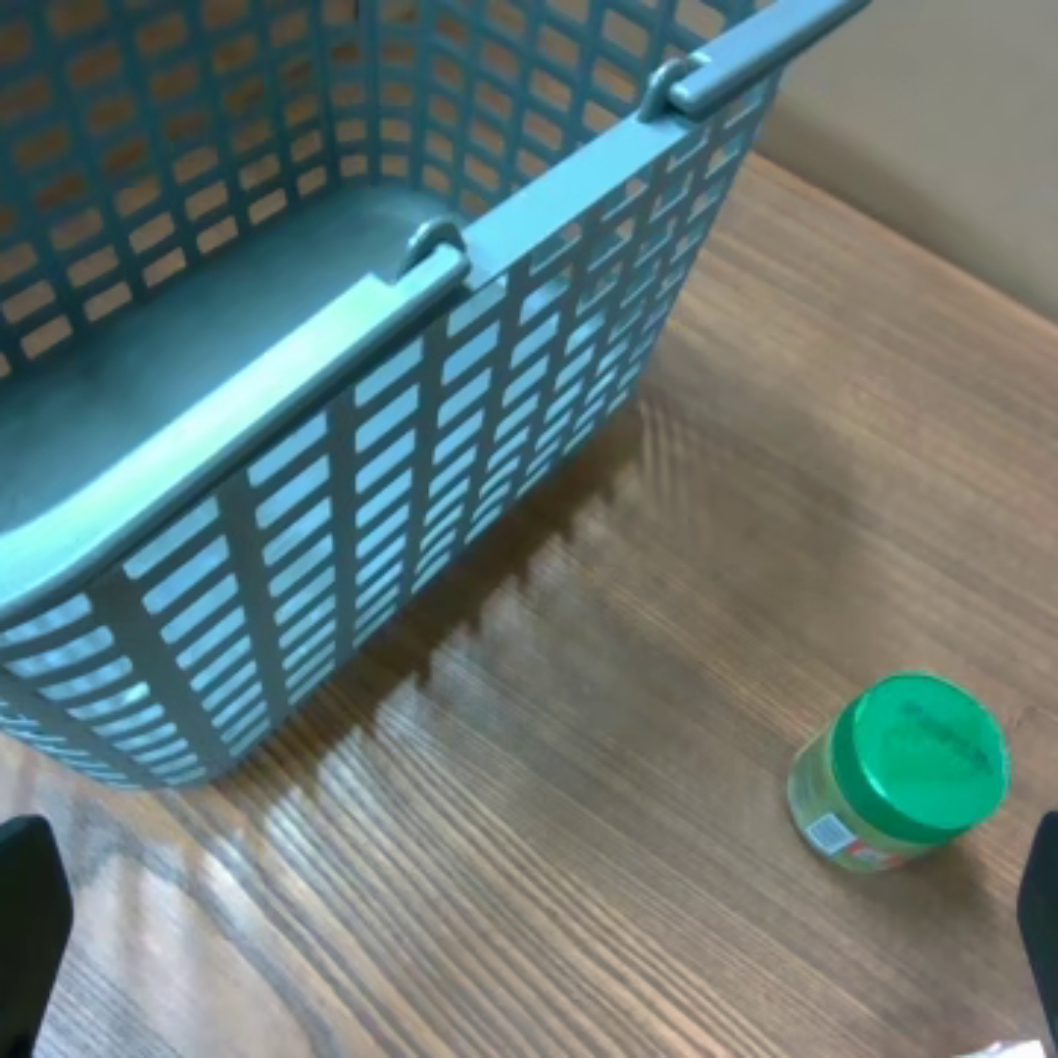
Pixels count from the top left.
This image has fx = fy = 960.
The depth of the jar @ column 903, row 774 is 37.6 cm.
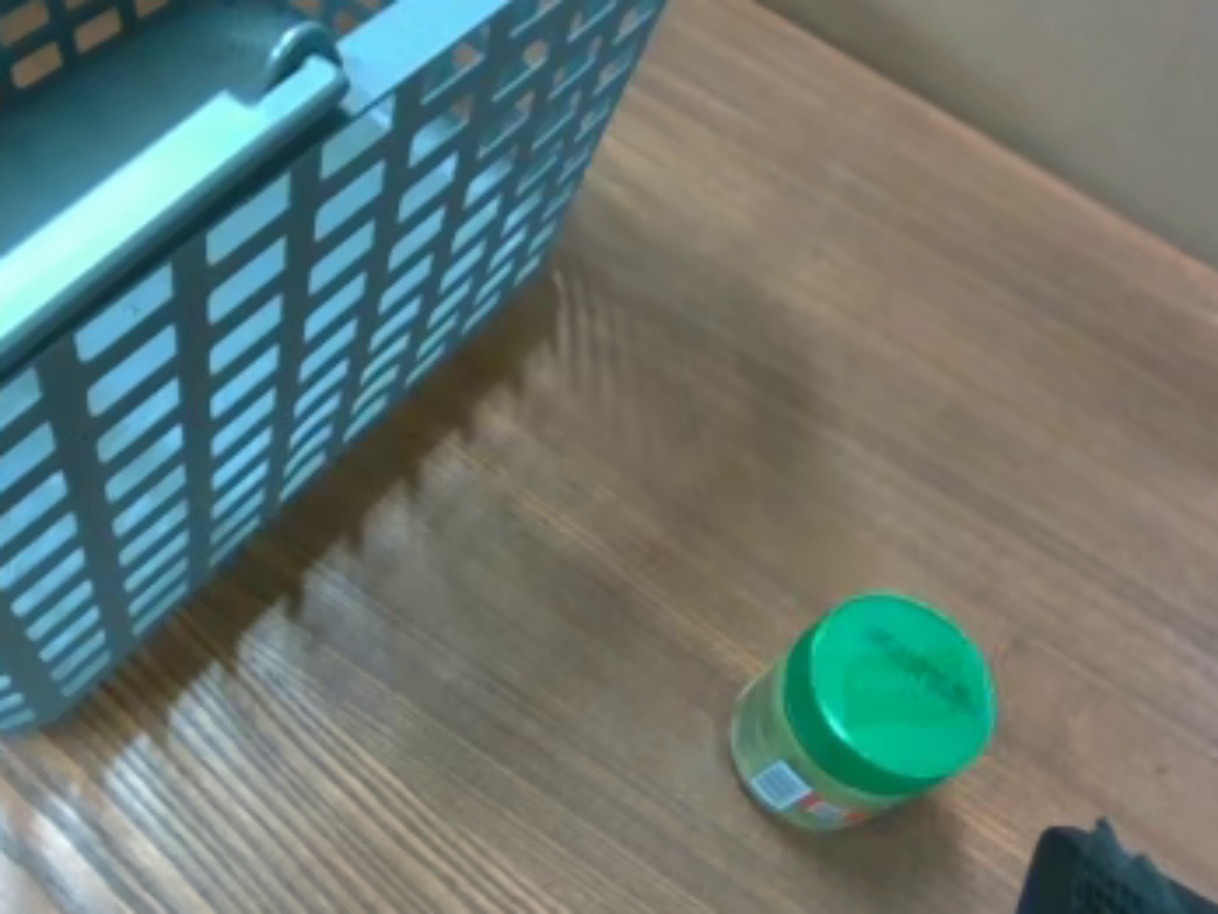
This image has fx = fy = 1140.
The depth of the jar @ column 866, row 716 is 37.4 cm.
